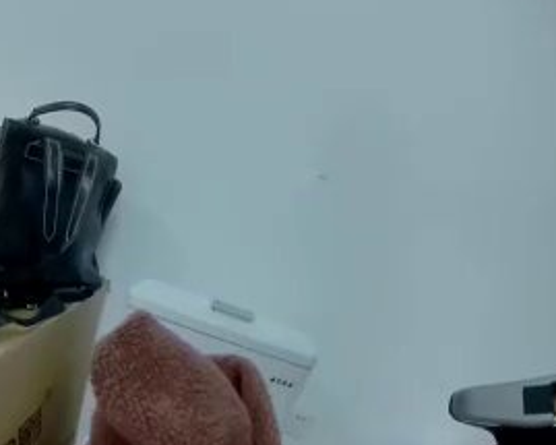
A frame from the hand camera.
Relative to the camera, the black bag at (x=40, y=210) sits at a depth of 16 in.
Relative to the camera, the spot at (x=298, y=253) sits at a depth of 29 in.
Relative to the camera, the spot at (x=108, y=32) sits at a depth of 26 in.
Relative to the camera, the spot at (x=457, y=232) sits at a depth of 31 in.
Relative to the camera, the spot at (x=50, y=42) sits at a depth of 25 in.
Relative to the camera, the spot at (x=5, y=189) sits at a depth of 15 in.
